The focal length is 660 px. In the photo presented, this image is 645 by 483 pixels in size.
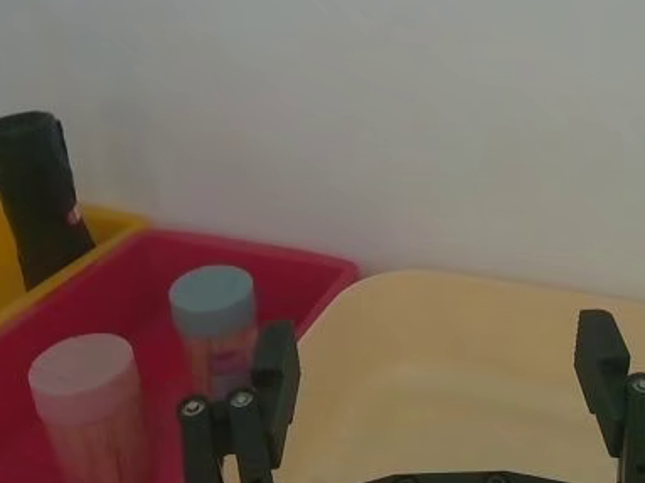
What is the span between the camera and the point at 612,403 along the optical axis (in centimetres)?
14.4

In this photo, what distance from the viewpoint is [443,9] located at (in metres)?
0.363

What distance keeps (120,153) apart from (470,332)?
29.3 centimetres

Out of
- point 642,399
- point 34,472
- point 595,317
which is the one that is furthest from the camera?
point 34,472

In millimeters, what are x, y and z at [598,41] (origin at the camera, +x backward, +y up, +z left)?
(-329, 106, -145)

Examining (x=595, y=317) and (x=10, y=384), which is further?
(x=10, y=384)

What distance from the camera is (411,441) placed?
0.401 metres

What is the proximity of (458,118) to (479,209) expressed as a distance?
62 mm

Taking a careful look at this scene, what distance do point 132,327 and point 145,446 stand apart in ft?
0.466

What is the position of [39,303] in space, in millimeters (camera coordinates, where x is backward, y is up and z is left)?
(-432, -38, 171)

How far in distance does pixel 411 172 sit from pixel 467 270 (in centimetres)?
7.6

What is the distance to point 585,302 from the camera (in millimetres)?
387

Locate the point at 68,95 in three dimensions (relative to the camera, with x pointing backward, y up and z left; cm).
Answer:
(-51.4, 10.9, 18.7)

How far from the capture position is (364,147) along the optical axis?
42.8cm

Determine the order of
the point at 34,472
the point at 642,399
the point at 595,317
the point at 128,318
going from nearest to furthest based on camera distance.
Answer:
the point at 642,399, the point at 595,317, the point at 34,472, the point at 128,318

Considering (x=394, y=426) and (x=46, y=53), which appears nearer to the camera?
(x=394, y=426)

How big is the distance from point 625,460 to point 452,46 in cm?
28.8

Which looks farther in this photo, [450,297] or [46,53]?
[46,53]

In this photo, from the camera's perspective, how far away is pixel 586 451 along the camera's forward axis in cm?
37.5

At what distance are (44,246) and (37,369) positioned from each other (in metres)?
0.144

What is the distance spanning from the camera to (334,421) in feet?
1.331

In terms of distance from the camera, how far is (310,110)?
432 mm

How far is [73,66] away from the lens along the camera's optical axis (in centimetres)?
49.9
